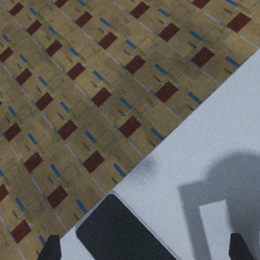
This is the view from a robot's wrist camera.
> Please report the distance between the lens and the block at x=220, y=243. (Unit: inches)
9.9 inches.
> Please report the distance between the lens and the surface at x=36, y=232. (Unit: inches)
42.8 inches.
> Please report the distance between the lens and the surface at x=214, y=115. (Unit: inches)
13.5 inches.
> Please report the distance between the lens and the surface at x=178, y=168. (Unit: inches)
13.1 inches.
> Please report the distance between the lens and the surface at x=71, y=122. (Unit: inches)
47.7 inches.
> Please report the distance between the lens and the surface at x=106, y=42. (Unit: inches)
51.4 inches.
